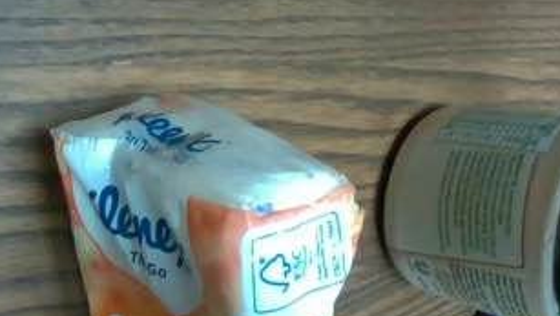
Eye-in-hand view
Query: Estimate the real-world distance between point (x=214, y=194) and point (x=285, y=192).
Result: 1.0 cm
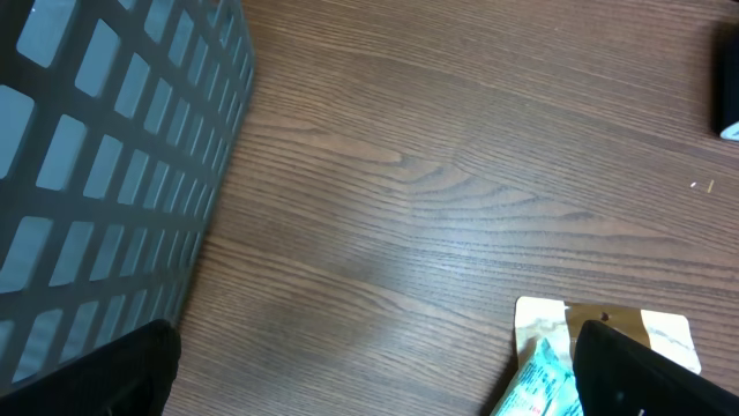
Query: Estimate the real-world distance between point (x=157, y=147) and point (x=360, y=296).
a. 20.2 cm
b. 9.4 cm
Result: a
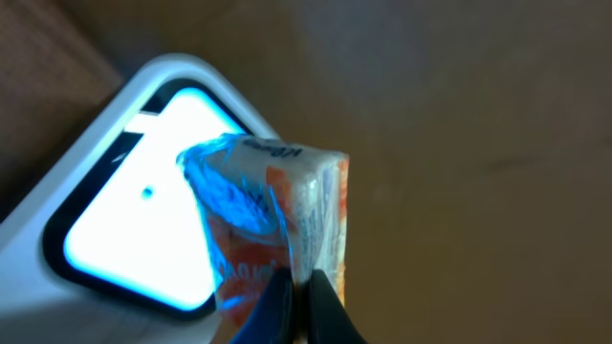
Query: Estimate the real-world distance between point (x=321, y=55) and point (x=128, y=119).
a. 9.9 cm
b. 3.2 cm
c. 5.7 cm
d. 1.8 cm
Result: a
